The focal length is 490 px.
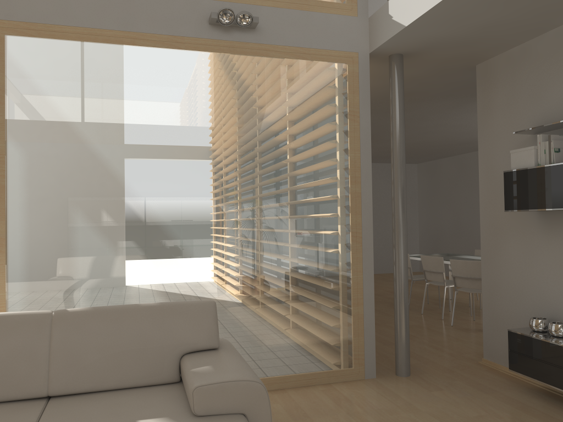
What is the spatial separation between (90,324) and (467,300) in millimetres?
6531

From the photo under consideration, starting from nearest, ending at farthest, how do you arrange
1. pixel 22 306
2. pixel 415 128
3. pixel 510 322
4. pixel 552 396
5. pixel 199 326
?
pixel 199 326 → pixel 22 306 → pixel 552 396 → pixel 510 322 → pixel 415 128

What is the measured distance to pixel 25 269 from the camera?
3.30 m

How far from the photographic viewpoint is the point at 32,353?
250 cm

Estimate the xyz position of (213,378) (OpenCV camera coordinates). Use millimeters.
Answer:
(-318, 784, 2282)

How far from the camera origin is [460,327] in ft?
19.2

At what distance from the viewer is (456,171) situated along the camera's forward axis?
1077cm

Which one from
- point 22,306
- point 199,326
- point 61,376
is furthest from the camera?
point 22,306

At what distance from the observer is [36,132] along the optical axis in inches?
132

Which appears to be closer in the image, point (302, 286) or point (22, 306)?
point (22, 306)

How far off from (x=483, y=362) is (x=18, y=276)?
385cm

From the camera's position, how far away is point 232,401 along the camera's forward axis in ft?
7.37

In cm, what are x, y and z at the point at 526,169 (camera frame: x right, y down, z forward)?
(176, -30, 349)

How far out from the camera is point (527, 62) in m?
3.87

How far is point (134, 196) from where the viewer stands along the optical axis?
138 inches

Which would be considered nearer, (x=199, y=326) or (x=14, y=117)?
(x=199, y=326)

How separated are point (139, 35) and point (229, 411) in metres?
2.69

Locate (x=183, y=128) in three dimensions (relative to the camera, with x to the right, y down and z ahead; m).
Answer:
(-0.73, -0.62, 3.63)

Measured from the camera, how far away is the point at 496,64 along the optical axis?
420cm

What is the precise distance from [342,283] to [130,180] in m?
1.84

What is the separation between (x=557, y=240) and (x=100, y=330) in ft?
10.5

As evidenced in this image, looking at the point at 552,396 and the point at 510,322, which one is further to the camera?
the point at 510,322

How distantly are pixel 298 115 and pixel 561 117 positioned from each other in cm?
194
